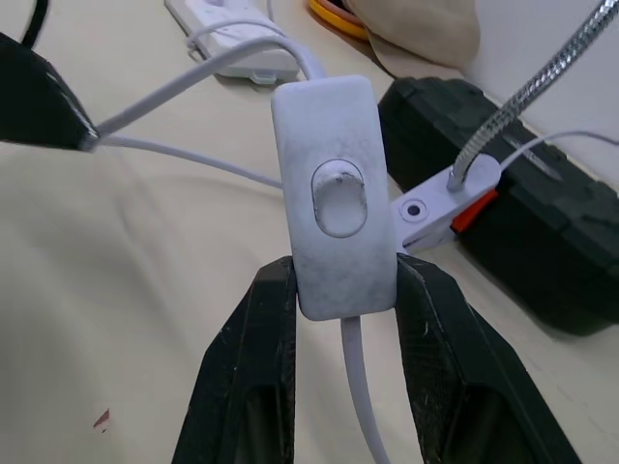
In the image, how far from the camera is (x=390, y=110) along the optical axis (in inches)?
12.52

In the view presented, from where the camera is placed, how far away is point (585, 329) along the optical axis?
0.263 meters

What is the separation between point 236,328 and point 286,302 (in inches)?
0.43

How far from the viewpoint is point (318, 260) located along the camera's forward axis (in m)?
0.088

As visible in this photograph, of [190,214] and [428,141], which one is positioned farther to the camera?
[428,141]

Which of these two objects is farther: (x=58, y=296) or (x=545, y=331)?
(x=545, y=331)

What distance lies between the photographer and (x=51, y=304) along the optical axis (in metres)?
0.170

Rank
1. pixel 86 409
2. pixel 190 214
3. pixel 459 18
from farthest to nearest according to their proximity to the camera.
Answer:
pixel 459 18
pixel 190 214
pixel 86 409

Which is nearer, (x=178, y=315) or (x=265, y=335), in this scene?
(x=265, y=335)

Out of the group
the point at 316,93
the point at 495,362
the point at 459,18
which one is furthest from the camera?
the point at 459,18

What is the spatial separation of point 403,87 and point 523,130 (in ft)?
0.364

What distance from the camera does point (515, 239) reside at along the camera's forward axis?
262 millimetres

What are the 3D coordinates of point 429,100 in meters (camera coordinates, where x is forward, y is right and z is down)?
(0.308, 0.101, -0.107)

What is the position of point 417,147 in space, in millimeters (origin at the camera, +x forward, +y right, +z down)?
(303, 90, -67)

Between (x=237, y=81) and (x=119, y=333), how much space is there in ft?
0.837

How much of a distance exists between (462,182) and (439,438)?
8.01 inches

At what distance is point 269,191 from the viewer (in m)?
0.264

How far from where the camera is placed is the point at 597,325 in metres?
0.258

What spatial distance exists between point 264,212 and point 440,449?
7.81 inches

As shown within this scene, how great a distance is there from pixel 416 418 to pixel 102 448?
127 millimetres

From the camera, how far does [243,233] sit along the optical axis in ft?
0.769

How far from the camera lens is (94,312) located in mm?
174

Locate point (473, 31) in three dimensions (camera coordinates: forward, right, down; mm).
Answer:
(509, 227, -270)
